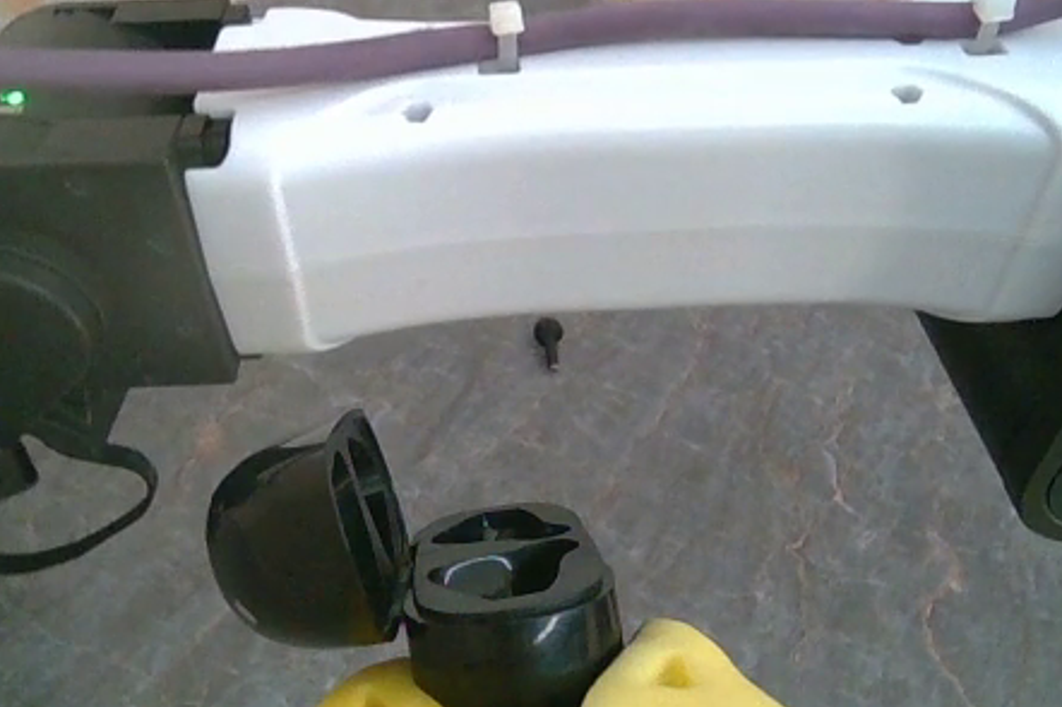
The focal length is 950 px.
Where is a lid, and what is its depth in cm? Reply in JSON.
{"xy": [306, 523], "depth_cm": 8.4}
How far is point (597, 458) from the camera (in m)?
0.47
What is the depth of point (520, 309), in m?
0.20
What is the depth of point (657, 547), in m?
0.43
